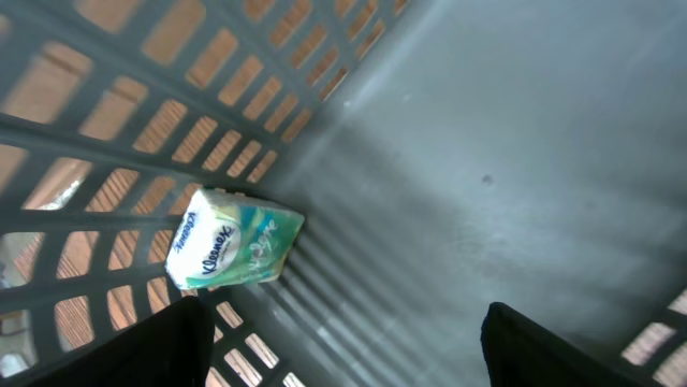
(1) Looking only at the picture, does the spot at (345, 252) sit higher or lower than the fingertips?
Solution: higher
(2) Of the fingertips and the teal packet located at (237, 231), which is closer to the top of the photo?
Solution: the teal packet located at (237, 231)
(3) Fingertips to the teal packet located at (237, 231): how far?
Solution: 0.118 metres
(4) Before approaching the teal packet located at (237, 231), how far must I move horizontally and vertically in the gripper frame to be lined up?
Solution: left 0.060 metres, down 0.033 metres
